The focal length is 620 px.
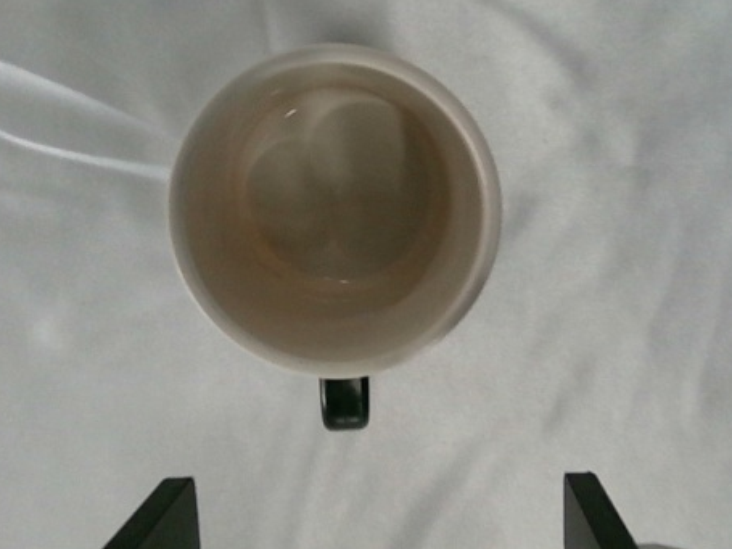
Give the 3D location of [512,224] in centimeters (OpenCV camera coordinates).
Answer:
(6.2, -2.1, 26.0)

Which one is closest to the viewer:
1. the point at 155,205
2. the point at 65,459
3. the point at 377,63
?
the point at 377,63

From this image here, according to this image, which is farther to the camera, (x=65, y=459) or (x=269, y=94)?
(x=65, y=459)

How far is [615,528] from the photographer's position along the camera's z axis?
11.8 cm

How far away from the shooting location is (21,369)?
0.879 ft

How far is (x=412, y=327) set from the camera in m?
0.213

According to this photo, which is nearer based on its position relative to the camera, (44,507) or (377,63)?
(377,63)

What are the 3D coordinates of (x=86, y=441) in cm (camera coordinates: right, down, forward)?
(-11.8, 7.1, 27.6)

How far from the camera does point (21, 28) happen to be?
0.785ft

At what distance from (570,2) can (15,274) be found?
247 mm

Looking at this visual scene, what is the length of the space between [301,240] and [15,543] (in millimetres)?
182

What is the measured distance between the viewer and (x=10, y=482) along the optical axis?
0.915 ft

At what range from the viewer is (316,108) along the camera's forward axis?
24.3 cm

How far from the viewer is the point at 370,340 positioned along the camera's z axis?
0.680ft

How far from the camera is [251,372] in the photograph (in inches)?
10.67

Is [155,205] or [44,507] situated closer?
[155,205]

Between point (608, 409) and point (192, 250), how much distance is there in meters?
0.202

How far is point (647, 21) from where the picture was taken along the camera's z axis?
244 millimetres

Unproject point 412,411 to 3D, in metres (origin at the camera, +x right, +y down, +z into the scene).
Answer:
(0.021, 0.061, 0.278)

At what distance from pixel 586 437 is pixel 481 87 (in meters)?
0.166

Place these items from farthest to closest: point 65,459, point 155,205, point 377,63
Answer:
point 65,459
point 155,205
point 377,63

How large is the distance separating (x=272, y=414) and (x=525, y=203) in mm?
141

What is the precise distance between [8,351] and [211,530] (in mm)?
114
